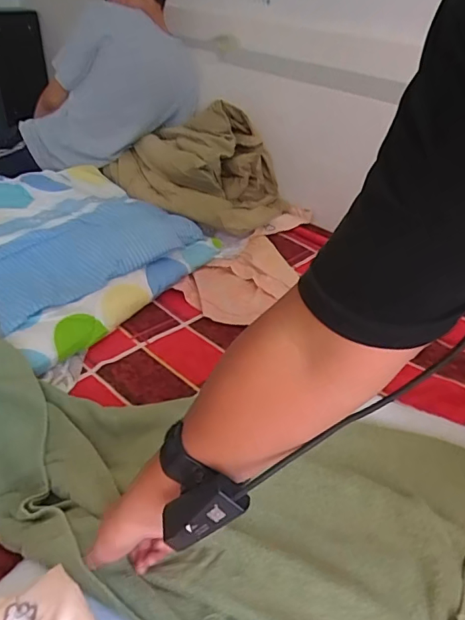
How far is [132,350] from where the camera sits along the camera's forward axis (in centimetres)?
102.2

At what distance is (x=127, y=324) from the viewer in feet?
3.525

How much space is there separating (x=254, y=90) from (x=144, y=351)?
82.2 cm

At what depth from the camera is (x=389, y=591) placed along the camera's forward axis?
1.560ft

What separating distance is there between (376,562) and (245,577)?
13.5cm

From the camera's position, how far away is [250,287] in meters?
1.209

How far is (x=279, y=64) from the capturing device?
4.529 ft

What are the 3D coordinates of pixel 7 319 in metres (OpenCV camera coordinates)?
(-0.430, 0.019, 0.931)

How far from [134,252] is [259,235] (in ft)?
1.321

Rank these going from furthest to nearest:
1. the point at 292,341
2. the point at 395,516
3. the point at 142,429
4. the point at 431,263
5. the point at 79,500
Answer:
the point at 142,429
the point at 79,500
the point at 395,516
the point at 292,341
the point at 431,263

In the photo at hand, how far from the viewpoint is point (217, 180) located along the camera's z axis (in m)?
1.372

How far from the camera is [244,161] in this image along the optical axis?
1.379m

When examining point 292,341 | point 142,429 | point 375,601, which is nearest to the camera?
point 292,341

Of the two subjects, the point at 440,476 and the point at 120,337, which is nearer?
the point at 440,476

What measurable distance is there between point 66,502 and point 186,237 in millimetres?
775

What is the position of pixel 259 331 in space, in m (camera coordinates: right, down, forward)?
(0.019, 0.015, 0.335)

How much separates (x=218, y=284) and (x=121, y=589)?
804 mm

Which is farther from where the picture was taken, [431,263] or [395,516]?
[395,516]

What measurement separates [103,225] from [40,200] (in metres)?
0.207

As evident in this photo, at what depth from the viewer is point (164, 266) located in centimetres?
117.1

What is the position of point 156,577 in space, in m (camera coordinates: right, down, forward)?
(-0.080, 0.283, 0.517)

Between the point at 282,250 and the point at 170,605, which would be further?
the point at 282,250

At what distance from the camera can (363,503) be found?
55.3 centimetres
